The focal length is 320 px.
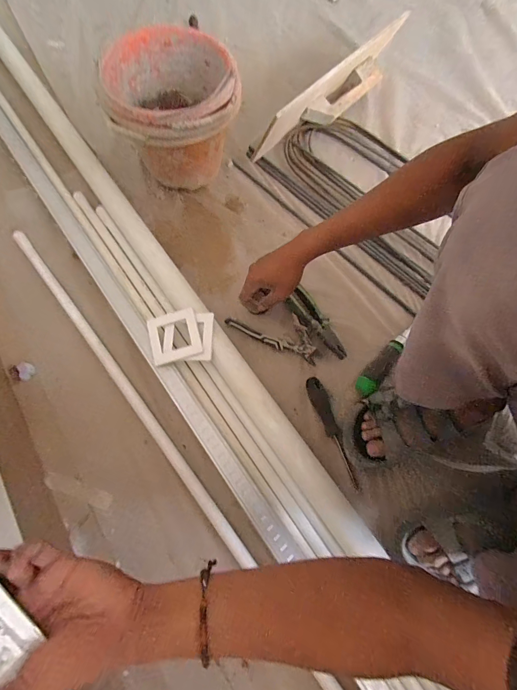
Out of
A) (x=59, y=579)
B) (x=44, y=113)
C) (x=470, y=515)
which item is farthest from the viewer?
(x=44, y=113)

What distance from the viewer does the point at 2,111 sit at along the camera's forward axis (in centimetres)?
75.5

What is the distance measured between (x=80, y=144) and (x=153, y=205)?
0.754 ft

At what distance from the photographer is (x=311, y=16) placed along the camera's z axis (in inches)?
38.29

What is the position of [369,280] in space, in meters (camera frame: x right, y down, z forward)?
(0.231, -0.134, 0.656)

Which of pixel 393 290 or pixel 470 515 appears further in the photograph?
pixel 393 290

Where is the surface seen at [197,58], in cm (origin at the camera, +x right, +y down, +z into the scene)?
(-11.8, -55.6, 61.3)

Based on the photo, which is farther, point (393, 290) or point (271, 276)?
point (393, 290)

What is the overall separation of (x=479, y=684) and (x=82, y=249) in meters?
0.78

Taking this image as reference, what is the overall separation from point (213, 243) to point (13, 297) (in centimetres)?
43.4

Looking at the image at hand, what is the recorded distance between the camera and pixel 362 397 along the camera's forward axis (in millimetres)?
557

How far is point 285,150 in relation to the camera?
29.78 inches

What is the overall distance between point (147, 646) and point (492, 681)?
0.854 feet

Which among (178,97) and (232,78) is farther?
(178,97)

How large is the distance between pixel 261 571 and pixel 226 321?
1.366 feet

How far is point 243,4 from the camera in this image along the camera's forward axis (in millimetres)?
976

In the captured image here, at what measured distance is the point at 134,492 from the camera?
20.90 inches

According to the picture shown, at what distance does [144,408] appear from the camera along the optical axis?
1.806ft

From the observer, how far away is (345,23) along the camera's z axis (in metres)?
0.96

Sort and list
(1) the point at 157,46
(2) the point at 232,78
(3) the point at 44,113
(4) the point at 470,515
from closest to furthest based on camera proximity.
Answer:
(4) the point at 470,515 → (2) the point at 232,78 → (1) the point at 157,46 → (3) the point at 44,113

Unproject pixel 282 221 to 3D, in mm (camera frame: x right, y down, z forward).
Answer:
(52, -272, 695)

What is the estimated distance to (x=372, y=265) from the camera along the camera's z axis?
66.6 centimetres

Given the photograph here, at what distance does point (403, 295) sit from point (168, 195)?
558 mm
